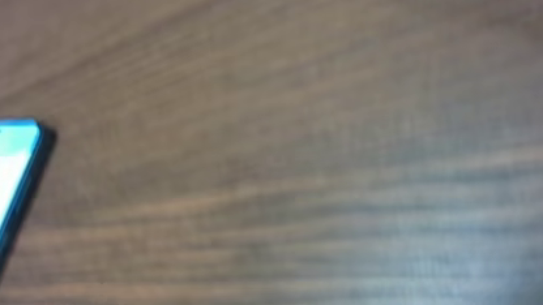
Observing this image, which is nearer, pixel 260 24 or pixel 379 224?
pixel 379 224

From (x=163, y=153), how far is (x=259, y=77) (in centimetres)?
5.5

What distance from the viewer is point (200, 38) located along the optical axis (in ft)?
0.724

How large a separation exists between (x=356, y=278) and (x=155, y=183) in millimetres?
100

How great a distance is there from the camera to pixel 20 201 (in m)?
0.212

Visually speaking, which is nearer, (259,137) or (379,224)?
(379,224)

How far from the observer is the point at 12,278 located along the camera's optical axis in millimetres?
200

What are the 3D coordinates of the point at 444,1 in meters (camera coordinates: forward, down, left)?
(0.172, -0.061, -0.070)

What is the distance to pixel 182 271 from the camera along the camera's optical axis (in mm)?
165

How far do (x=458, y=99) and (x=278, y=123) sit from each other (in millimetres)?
70

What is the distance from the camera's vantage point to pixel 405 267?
13.3 cm

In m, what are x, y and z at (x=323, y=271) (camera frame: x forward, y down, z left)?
(0.143, 0.041, -0.018)

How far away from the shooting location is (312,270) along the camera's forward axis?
14.5cm

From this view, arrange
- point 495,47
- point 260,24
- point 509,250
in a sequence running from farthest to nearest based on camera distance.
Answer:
1. point 260,24
2. point 495,47
3. point 509,250

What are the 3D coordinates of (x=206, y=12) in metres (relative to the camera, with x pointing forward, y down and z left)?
(0.227, -0.073, 0.033)

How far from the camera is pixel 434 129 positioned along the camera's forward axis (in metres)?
0.150

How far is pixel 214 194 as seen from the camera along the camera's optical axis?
175 mm

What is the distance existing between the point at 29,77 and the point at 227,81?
0.476ft

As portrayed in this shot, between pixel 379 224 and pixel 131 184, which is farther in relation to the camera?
pixel 131 184

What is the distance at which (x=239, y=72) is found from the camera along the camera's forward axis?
0.199 meters

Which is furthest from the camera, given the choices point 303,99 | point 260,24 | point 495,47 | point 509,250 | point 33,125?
point 33,125

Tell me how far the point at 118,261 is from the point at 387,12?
0.510 ft
